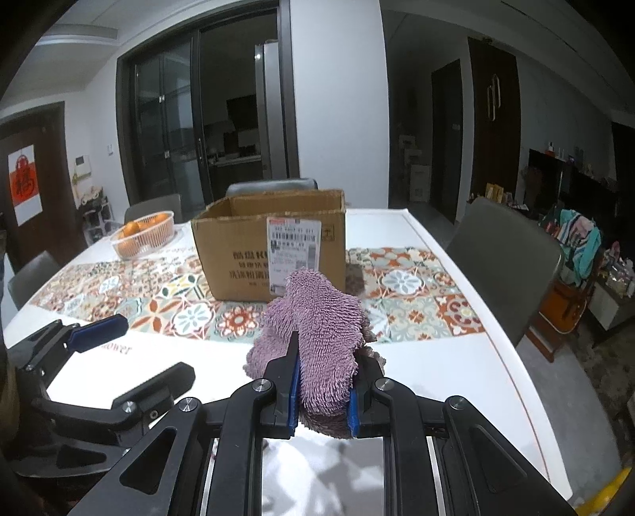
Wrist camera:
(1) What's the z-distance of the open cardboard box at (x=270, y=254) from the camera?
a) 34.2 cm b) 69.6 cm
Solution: a
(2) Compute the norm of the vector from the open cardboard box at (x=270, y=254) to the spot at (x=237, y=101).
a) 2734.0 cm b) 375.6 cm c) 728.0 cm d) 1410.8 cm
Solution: b
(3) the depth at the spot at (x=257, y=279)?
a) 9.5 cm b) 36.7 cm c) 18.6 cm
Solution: b
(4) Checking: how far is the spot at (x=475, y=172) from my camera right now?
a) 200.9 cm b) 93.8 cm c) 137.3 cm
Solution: a
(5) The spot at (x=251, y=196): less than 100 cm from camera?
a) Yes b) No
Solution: a
